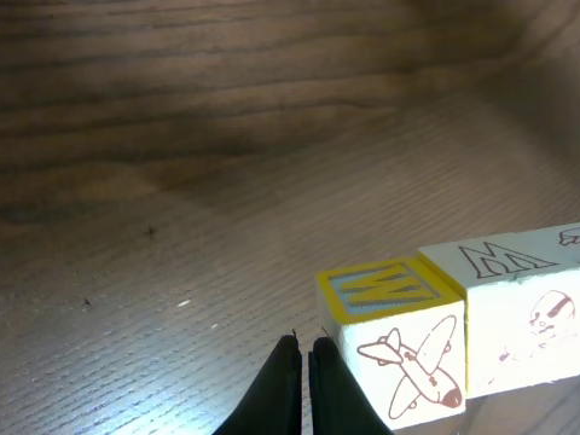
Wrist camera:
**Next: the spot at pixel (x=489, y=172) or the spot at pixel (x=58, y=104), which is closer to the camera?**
The spot at pixel (x=58, y=104)

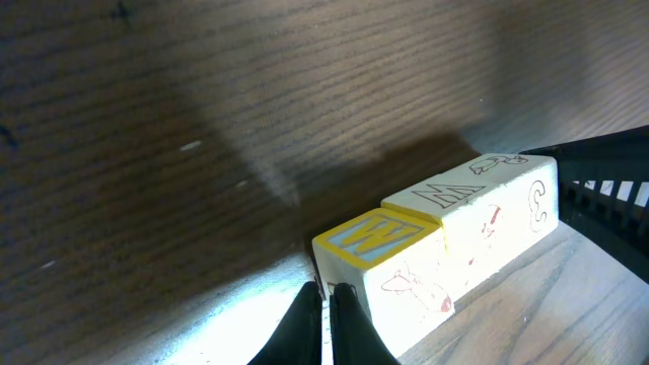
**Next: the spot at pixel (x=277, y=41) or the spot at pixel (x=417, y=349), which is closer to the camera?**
The spot at pixel (x=277, y=41)

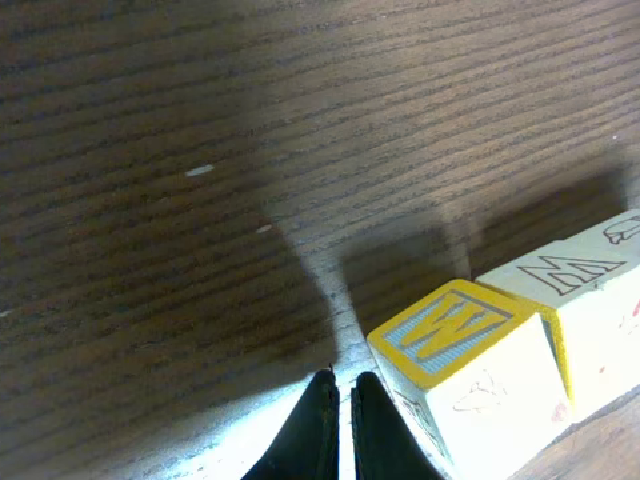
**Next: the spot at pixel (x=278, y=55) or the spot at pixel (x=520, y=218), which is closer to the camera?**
The spot at pixel (x=278, y=55)

